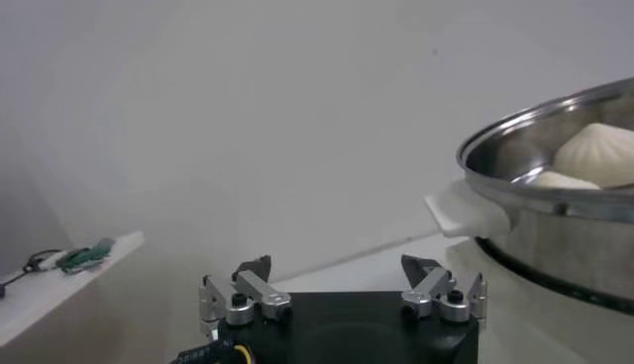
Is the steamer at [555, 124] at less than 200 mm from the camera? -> no
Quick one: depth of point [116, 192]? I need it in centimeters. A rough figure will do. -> 63 cm
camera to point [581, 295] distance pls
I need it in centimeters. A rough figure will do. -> 19 cm
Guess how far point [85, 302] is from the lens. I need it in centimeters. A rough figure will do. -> 70 cm
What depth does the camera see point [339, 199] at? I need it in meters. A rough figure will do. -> 0.62 m
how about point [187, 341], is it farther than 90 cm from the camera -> no
